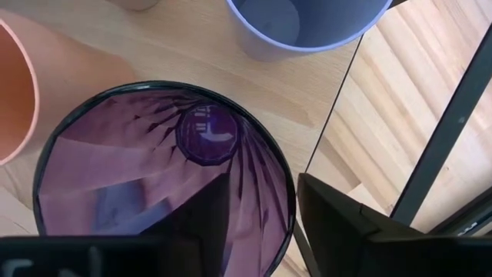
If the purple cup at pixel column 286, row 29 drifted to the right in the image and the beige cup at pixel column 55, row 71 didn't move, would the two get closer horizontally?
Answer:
no
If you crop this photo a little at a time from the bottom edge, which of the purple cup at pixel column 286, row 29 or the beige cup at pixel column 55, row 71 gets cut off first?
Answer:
the beige cup
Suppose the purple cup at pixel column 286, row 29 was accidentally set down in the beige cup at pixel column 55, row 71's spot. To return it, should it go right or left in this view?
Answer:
right
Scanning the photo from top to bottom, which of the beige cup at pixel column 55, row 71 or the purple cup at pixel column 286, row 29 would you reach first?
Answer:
the purple cup
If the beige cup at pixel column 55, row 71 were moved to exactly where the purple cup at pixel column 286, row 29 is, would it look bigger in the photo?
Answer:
no
